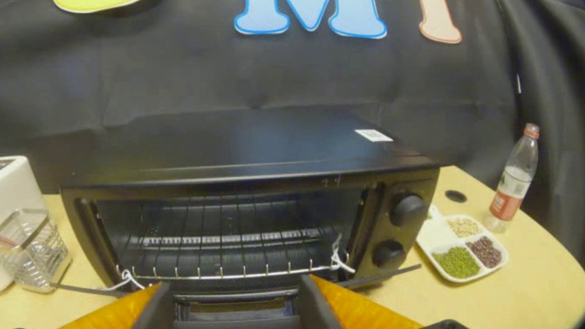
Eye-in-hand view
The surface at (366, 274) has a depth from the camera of 291 mm.
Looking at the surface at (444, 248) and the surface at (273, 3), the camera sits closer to the surface at (444, 248).
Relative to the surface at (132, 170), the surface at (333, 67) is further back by 361 mm.
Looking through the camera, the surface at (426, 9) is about 559 mm away.
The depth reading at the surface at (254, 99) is 539 mm.
